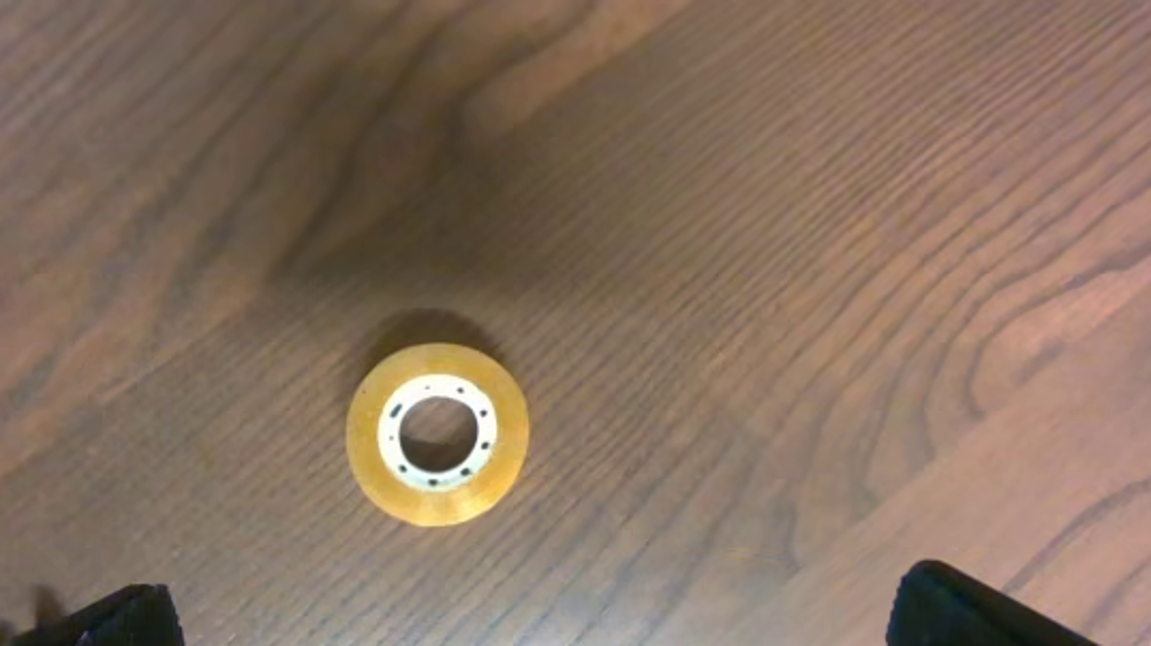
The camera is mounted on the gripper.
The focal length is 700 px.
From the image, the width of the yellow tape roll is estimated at 5.4 cm.
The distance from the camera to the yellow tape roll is 20.8 cm.
